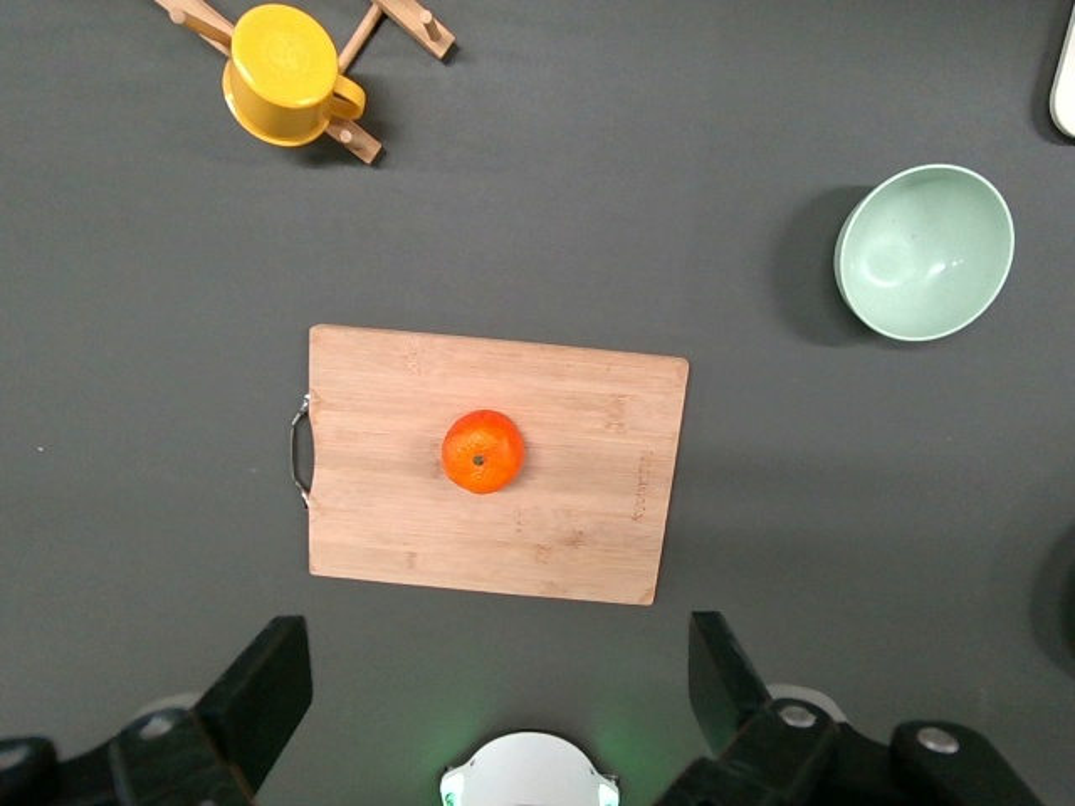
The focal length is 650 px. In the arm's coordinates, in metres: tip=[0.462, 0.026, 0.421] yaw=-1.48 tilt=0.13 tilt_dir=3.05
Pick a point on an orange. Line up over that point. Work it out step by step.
Orange: pixel (482, 452)
Spot straight below the gripper: (542, 379)
Gap right in the image: about -0.048 m
Gap up in the image: about -0.051 m
Image right, in the arm's axes = (cos(yaw), sin(yaw)) = (cos(-1.48), sin(-1.48)) = (0.091, -0.996)
Image up, in the arm's axes = (-sin(yaw), cos(yaw)) = (0.996, 0.091)
Move = gap right * image right + gap up * image up = -0.048 * (0.091, -0.996) + (-0.051) * (0.996, 0.091) = (-0.055, 0.043) m
Target = tip + move = (0.462, 0.026) + (-0.055, 0.043) = (0.407, 0.069) m
Length of the move = sqrt((-0.055)^2 + 0.043^2) = 0.070 m
Lined up before the move (within 0.02 m)? 0.070 >= 0.02, so no
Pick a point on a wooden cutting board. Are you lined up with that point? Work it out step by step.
Wooden cutting board: pixel (576, 528)
Spot straight below the gripper: (542, 379)
Gap right in the image: about 0.029 m
Gap up in the image: about -0.140 m
Image right, in the arm's axes = (cos(yaw), sin(yaw)) = (cos(-1.48), sin(-1.48)) = (0.091, -0.996)
Image up, in the arm's axes = (-sin(yaw), cos(yaw)) = (0.996, 0.091)
Move = gap right * image right + gap up * image up = 0.029 * (0.091, -0.996) + (-0.140) * (0.996, 0.091) = (-0.137, -0.042) m
Target = tip + move = (0.462, 0.026) + (-0.137, -0.042) = (0.325, -0.016) m
Length of the move = sqrt((-0.137)^2 + (-0.042)^2) = 0.143 m
Lined up (within 0.02 m)? 0.143 >= 0.02, so no
